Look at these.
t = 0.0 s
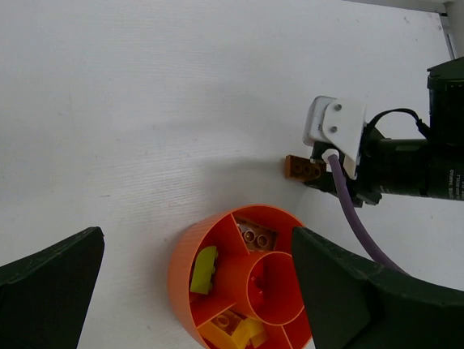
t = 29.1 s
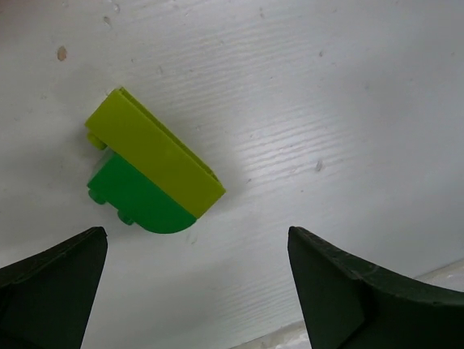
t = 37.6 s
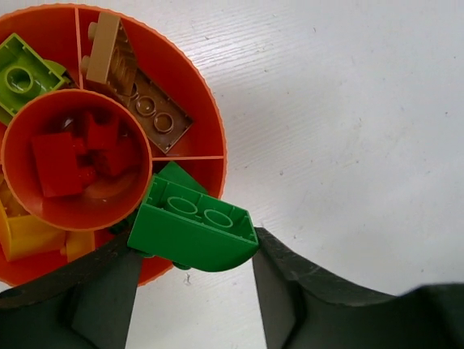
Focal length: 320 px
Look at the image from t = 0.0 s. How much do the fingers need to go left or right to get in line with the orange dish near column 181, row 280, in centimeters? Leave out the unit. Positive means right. -1.7
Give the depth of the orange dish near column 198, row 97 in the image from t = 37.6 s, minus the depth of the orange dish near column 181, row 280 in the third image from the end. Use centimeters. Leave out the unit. -9.9
